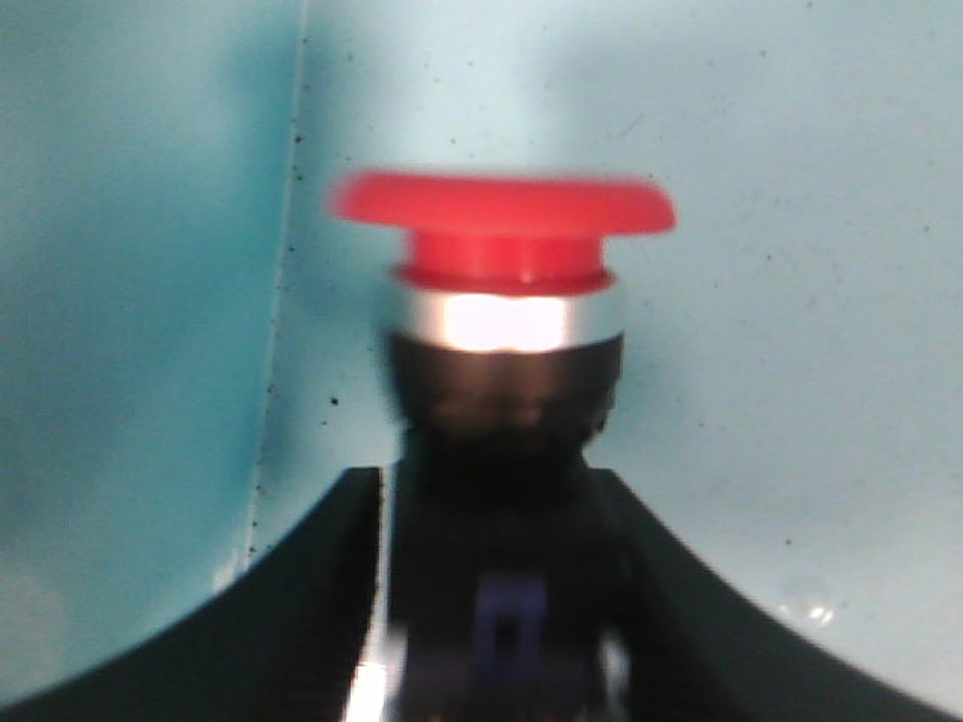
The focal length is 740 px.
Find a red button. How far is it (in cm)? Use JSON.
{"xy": [513, 236], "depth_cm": 9.3}
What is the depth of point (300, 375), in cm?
15.4
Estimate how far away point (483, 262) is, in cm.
9.6
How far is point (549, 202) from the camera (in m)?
0.10
